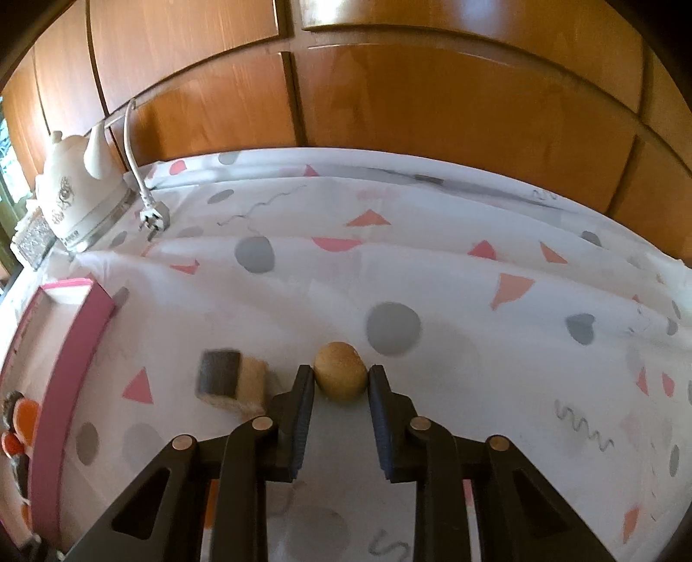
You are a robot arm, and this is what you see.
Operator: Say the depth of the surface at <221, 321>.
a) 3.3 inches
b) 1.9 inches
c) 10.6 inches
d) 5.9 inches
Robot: d)
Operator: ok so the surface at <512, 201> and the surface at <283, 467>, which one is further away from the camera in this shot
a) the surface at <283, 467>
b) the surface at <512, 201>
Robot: b)
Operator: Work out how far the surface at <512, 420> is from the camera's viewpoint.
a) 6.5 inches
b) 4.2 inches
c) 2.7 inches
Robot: b)
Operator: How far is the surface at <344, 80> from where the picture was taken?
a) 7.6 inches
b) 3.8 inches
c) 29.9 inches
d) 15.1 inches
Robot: a)
